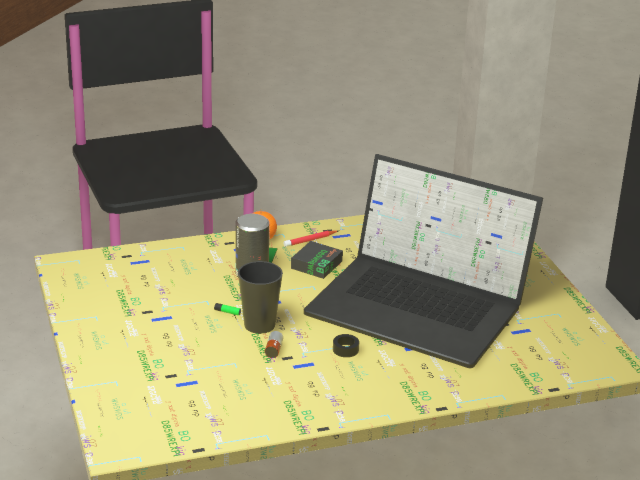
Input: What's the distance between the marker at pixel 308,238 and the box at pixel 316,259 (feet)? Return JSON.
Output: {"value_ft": 0.4}
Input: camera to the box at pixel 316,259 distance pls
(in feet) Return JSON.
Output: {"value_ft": 8.8}
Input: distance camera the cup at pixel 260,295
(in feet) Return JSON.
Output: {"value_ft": 8.0}
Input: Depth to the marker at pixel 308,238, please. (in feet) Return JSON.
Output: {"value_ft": 9.1}
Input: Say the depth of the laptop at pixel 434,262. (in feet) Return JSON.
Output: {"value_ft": 8.7}
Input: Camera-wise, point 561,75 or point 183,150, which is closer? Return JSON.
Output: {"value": "point 183,150"}
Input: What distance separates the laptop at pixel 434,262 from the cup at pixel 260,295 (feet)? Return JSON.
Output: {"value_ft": 1.3}
